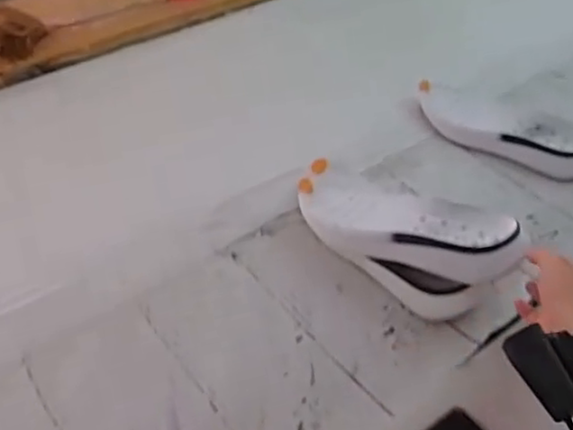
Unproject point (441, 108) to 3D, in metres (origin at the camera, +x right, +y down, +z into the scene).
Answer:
(0.235, -0.160, 0.990)

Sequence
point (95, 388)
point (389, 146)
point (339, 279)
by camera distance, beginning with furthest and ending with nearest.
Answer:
point (389, 146) > point (339, 279) > point (95, 388)

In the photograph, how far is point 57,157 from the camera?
983mm

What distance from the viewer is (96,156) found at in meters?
0.974

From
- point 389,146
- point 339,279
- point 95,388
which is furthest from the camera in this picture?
point 389,146

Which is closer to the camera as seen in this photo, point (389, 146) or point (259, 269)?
point (259, 269)

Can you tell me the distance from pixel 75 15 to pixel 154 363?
731 millimetres

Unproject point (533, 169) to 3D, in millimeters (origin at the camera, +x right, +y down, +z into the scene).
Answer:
(342, -63, 899)

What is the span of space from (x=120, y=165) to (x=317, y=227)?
12.61 inches

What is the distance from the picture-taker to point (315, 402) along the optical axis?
671 millimetres

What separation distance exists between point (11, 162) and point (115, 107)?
0.532 feet

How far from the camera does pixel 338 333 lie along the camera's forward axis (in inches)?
28.73

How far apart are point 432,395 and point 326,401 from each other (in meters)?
0.105

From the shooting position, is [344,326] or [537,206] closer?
[344,326]

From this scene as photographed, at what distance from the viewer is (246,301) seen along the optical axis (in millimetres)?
762

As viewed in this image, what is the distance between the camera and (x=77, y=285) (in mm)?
787

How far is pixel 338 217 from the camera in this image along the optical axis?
802mm

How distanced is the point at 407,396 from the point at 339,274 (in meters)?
0.173

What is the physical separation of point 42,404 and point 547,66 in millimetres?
890

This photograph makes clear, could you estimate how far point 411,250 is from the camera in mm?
711

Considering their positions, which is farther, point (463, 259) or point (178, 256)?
point (178, 256)

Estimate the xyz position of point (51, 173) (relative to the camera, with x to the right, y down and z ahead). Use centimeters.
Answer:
(-32.3, -5.9, 96.6)

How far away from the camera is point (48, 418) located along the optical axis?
2.194 feet
